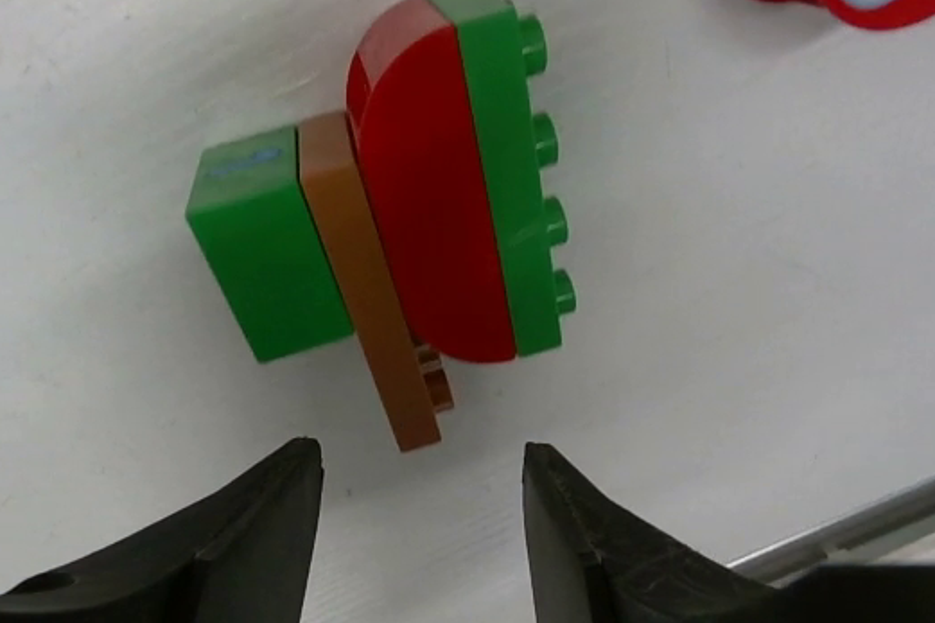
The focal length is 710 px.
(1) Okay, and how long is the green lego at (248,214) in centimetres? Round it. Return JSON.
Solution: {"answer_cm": 4}
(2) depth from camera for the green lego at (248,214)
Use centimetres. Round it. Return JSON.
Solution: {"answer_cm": 11}
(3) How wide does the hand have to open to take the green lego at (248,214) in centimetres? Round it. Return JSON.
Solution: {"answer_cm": 2}
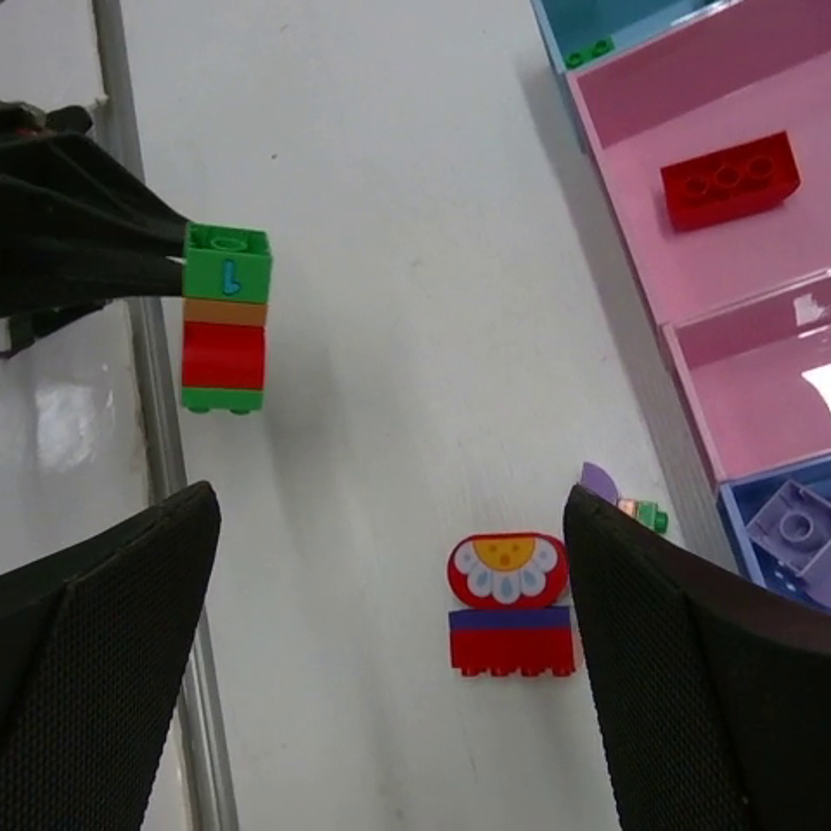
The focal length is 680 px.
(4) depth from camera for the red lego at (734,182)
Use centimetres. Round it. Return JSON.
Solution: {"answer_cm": 36}
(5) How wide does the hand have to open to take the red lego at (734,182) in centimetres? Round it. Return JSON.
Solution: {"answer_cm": 4}
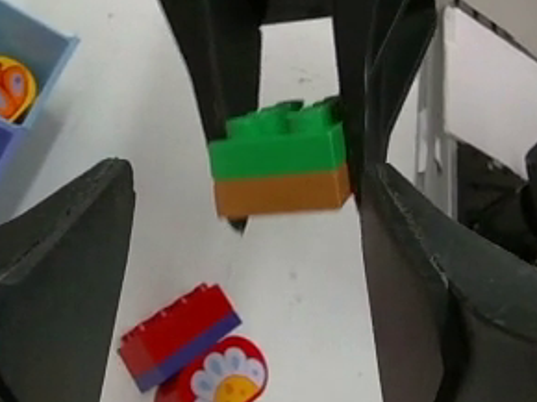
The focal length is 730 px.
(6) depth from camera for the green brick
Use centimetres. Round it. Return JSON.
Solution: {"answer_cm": 18}
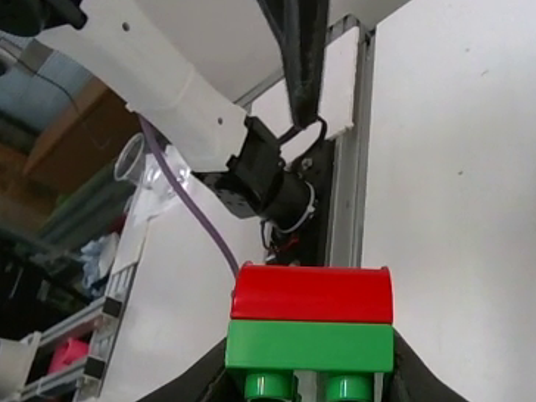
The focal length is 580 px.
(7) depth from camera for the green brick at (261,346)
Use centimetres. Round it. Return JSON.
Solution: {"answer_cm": 11}
